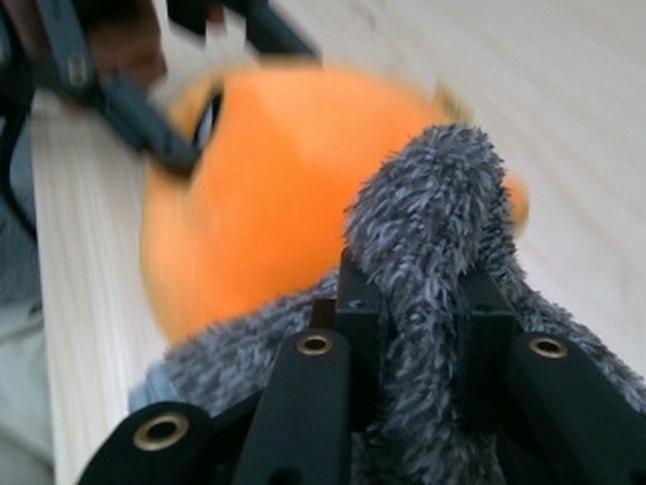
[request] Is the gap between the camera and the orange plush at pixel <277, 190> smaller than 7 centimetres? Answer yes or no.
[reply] no
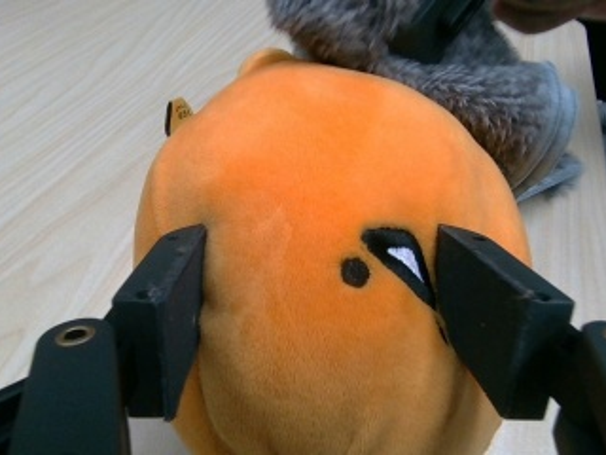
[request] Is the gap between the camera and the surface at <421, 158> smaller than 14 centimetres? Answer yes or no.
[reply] yes
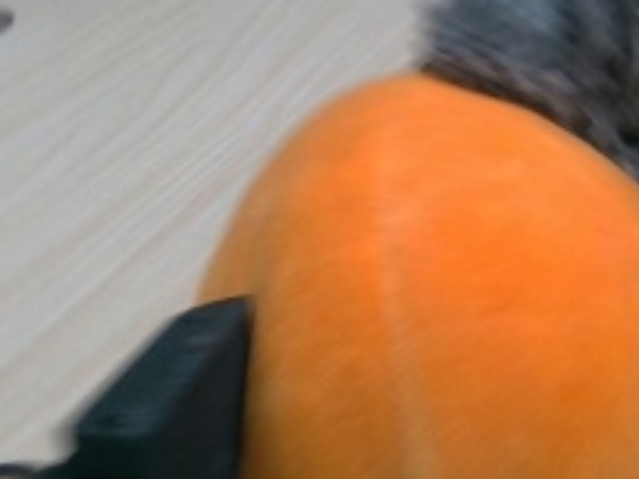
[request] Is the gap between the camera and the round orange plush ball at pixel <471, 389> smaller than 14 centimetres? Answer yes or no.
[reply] yes
